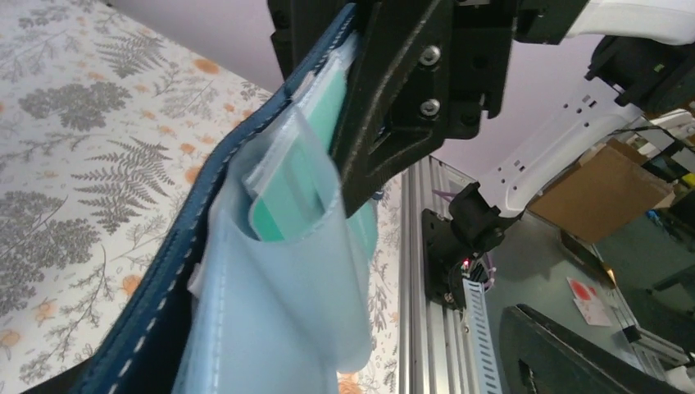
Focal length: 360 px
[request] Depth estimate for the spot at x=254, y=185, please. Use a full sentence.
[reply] The distance between the lens and the spot at x=254, y=185 is 70 millimeters.
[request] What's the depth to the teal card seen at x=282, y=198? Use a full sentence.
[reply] From the viewpoint of this photo, the teal card seen at x=282, y=198 is 78 millimeters away.
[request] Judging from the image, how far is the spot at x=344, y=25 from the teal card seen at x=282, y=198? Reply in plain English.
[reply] Straight-line distance, the spot at x=344, y=25 to the teal card seen at x=282, y=198: 63 millimeters.
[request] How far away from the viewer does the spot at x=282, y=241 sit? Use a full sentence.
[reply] Measured from the camera, the spot at x=282, y=241 is 76 millimeters away.
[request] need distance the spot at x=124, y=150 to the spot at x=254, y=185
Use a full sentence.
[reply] Measured point to point, the spot at x=124, y=150 and the spot at x=254, y=185 are 469 millimeters apart.
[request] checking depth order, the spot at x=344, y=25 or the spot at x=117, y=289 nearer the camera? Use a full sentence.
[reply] When the spot at x=344, y=25 and the spot at x=117, y=289 are compared by distance to the camera, the closer is the spot at x=344, y=25.
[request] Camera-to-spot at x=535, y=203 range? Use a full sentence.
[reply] The camera sees the spot at x=535, y=203 at a depth of 881 millimeters.
